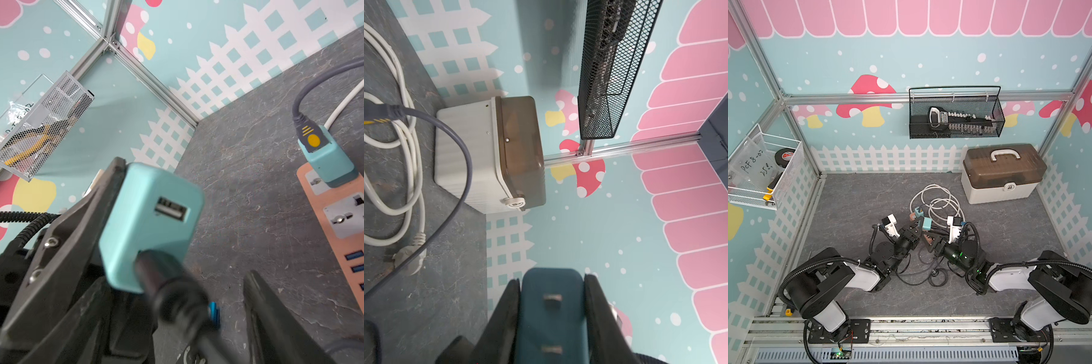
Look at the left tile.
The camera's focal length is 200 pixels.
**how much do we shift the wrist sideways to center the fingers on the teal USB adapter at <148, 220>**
Roughly 0.9 centimetres to the left for the teal USB adapter at <148, 220>.

